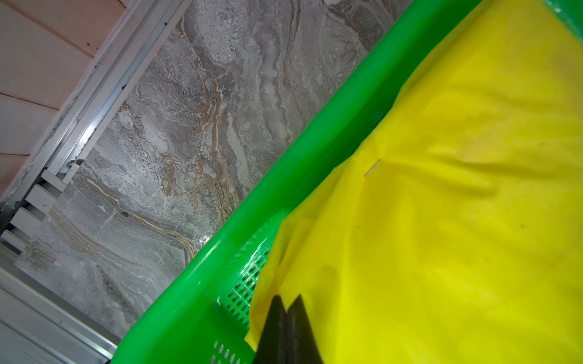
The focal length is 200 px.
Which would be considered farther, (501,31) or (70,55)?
(70,55)

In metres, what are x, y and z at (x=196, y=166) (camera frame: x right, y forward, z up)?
(-0.090, 0.206, 0.018)

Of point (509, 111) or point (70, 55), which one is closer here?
point (509, 111)

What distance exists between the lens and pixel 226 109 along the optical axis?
0.667 ft

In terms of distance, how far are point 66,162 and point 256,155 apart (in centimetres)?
20.3

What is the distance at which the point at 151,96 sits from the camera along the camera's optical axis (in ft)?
0.655

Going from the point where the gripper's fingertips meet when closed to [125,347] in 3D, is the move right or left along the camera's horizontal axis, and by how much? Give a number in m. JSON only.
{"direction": "left", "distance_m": 0.089}

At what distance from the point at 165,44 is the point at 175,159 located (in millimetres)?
104

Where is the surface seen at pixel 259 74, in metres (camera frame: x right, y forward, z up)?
(-0.026, 0.202, 0.103)

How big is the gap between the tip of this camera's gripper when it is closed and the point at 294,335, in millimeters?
28

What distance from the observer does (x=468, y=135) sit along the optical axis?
0.108 metres

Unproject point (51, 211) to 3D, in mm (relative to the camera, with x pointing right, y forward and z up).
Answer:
(-235, 204, -23)

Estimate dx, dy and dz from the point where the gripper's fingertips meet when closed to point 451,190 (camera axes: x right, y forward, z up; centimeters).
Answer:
(9.4, 2.0, 4.8)

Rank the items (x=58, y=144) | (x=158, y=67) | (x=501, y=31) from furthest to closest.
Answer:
1. (x=58, y=144)
2. (x=158, y=67)
3. (x=501, y=31)

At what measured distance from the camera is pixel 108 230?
0.208 m

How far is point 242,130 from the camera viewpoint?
20.5 cm

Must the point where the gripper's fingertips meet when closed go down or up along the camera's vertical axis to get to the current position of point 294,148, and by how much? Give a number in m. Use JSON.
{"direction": "up", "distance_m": 0.068}

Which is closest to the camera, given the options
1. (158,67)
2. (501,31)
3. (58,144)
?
(501,31)

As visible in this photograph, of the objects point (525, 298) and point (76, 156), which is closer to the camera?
point (525, 298)

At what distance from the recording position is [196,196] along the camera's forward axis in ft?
0.684

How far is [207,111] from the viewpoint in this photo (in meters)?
0.203

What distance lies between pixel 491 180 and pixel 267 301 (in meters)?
0.132

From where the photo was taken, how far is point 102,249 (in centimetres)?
20.9

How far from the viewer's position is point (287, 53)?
202 mm

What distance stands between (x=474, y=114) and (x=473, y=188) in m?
0.037

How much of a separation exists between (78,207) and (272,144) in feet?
0.670

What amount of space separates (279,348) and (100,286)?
9.75 inches
